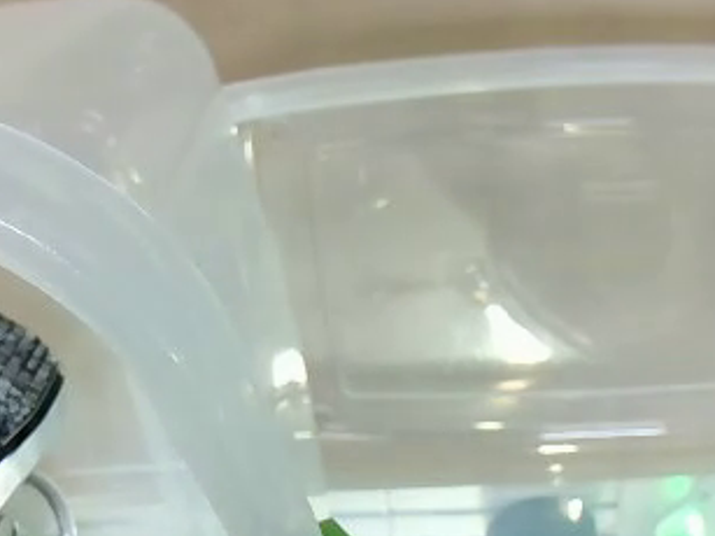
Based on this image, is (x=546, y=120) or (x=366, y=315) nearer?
(x=546, y=120)

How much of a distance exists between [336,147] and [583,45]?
0.324 ft

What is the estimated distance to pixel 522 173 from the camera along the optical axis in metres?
0.315

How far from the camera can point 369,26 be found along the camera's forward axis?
0.295 metres

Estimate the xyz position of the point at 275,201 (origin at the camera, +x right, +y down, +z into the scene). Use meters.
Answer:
(-0.031, -0.026, 0.326)

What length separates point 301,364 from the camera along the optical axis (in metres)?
0.357

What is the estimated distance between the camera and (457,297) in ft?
1.114

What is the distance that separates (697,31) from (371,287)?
162mm

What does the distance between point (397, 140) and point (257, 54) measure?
0.060 m

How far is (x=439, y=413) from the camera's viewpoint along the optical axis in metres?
0.365

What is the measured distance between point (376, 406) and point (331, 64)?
0.491 ft

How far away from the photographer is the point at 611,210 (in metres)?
0.319

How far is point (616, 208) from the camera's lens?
1.045 ft

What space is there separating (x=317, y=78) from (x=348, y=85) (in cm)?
1.1

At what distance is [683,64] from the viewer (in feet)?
0.959

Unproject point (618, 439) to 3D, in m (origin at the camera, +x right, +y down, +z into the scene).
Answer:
(0.119, 0.075, 0.366)

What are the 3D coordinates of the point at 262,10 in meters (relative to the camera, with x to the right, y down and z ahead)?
(-0.033, -0.093, 0.294)

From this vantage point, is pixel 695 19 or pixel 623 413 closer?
pixel 695 19

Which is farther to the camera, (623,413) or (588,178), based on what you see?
(623,413)

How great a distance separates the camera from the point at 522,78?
0.299 metres

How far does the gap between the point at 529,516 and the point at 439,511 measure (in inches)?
1.75
